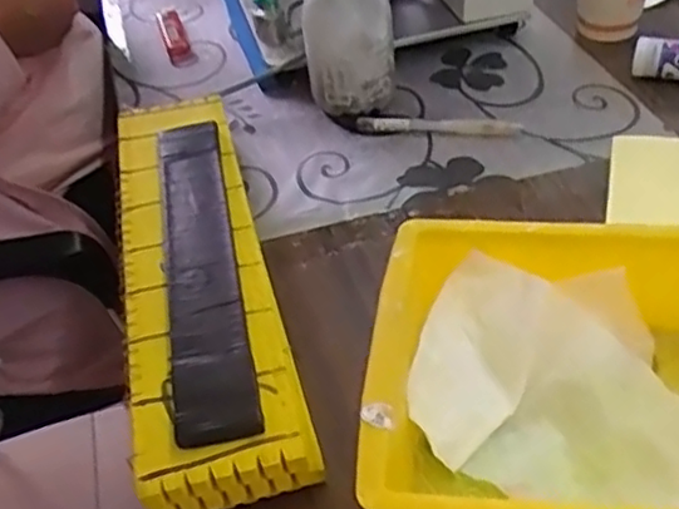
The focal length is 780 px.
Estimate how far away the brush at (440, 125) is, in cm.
60.5
